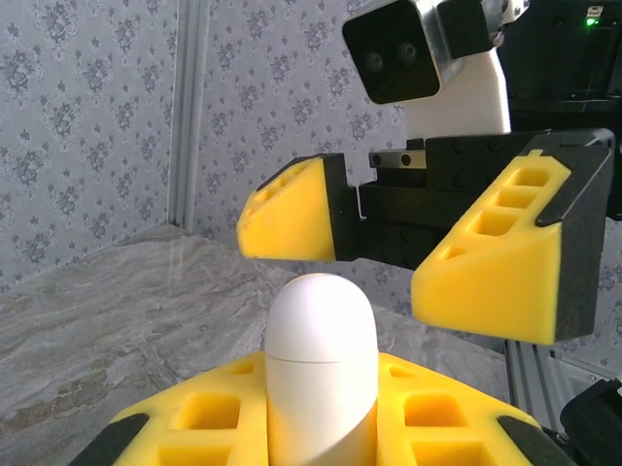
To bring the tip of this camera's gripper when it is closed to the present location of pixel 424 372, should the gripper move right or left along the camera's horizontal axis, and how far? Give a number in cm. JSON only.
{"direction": "right", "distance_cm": 2.3}

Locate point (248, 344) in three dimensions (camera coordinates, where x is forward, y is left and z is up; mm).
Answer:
(543, 87, -158)

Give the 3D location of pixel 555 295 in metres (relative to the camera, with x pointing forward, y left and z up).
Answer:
(0.100, -0.065, -0.016)

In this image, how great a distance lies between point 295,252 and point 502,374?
54.4 cm

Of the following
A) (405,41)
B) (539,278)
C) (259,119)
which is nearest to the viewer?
(539,278)

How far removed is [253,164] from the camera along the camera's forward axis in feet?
2.618

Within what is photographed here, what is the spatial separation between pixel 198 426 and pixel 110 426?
0.60 inches

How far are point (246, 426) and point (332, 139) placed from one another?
69.0 cm

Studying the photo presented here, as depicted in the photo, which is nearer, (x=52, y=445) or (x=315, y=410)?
(x=315, y=410)

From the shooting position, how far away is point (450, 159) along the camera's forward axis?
0.174m

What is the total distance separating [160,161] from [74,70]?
25.9 cm

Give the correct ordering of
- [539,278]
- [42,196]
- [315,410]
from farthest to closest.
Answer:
1. [42,196]
2. [539,278]
3. [315,410]

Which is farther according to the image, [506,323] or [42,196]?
[42,196]

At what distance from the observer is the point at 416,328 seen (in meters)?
0.661

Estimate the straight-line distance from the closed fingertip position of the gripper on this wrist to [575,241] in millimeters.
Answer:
77

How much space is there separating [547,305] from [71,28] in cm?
65.6

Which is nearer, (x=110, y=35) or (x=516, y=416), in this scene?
(x=516, y=416)

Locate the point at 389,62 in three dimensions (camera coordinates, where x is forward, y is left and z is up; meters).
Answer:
(0.162, -0.034, 0.073)

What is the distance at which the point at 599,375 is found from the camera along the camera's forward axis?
649 millimetres

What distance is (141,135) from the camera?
71.7 centimetres

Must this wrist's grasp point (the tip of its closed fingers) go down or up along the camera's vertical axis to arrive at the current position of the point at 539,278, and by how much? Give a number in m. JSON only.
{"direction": "up", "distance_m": 0.023}

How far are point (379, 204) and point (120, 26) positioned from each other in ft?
1.972

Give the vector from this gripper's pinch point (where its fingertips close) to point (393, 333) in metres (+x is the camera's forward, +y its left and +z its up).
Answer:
(0.543, -0.139, -0.133)

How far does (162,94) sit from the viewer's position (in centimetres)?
73.3

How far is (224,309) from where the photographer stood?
0.604 metres

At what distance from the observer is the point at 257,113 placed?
2.490 feet

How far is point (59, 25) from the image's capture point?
1.672 ft
